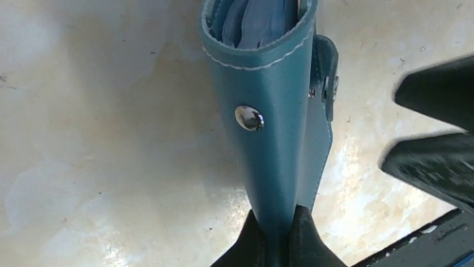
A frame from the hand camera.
Fingertips to the card holder at (270, 97): how far?
Answer: Approximately 7.3 cm.
